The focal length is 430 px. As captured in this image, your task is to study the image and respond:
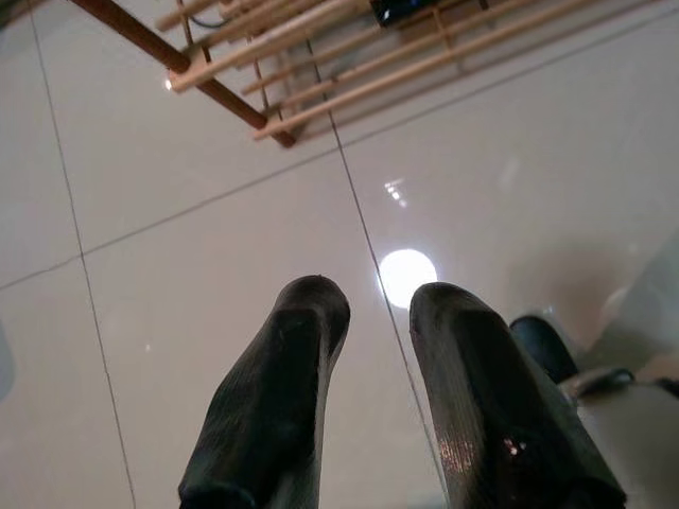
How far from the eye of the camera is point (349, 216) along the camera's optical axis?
70.1cm

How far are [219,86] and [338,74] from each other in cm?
24.1

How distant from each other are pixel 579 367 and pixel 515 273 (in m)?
0.156

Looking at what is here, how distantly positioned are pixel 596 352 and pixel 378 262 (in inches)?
13.14

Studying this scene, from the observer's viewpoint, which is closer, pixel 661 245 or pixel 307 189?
pixel 661 245

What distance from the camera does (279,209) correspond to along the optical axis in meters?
0.738

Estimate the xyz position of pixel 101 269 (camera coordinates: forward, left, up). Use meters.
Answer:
(0.854, 0.482, -0.030)

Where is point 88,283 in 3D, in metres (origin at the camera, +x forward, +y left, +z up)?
(0.860, 0.511, -0.058)

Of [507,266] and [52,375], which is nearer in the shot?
[507,266]

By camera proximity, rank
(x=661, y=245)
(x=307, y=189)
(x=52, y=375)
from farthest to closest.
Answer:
(x=52, y=375), (x=307, y=189), (x=661, y=245)

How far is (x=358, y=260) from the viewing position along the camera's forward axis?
2.285ft

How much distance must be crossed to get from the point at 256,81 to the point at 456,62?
319 mm

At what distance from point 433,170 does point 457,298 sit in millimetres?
607

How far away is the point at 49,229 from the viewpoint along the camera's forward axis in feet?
2.963

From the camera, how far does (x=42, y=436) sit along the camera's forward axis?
88.3cm

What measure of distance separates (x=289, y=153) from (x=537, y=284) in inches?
17.61

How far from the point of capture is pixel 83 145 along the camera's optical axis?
2.867 ft

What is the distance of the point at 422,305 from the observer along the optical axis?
0.093 metres

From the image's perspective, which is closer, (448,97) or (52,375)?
(448,97)

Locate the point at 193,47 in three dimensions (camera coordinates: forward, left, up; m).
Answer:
(0.439, 0.154, 0.213)

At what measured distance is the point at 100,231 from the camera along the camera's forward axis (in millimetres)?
859

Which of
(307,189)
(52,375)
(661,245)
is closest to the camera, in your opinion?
(661,245)

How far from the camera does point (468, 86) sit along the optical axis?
65.0cm
